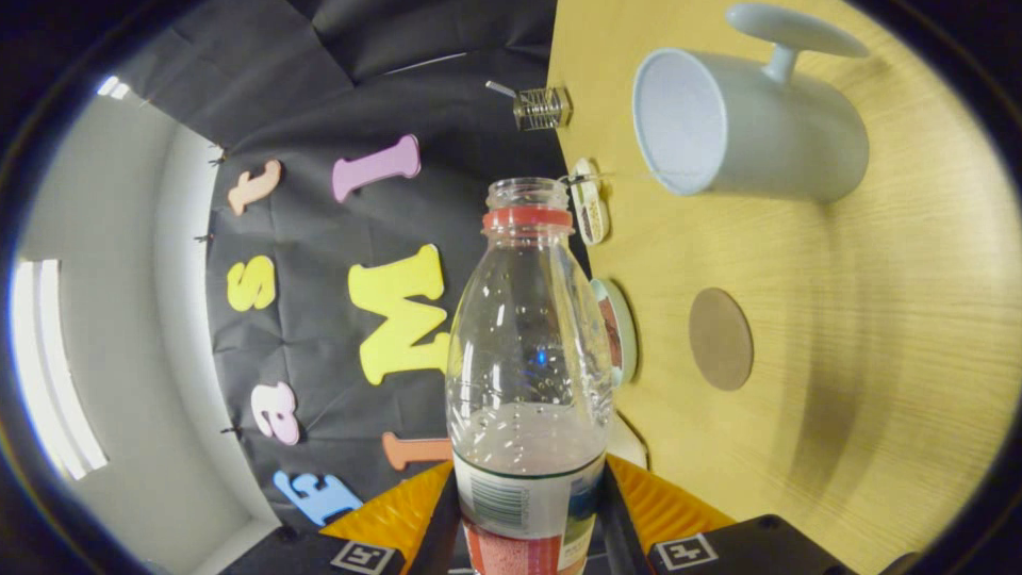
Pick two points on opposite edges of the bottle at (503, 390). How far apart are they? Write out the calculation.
Real span ~ 5.4 cm
Opposite edges: (446, 390), (611, 390)
Span in the image = 611 - 446 = 165 px
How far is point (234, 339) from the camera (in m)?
0.788
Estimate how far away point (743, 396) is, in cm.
21.5
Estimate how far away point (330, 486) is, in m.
0.778
